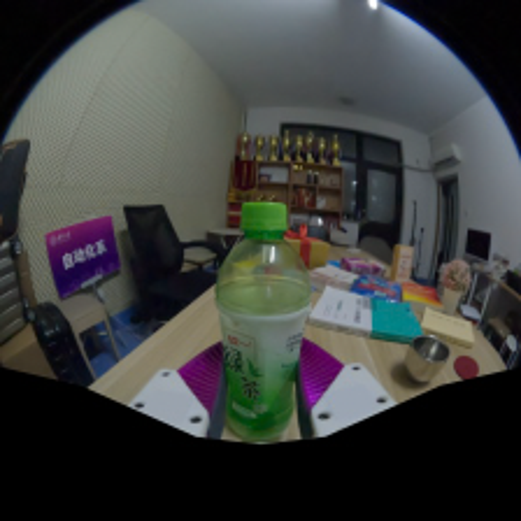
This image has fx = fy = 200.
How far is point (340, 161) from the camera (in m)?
2.894
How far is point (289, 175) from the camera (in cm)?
295.3
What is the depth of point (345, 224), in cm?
281.0
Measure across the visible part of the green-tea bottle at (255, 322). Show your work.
Physical span: about 4.3 cm
Endpoints: (222, 322), (305, 322)
Span in pixels = 305 - 222 = 83 px
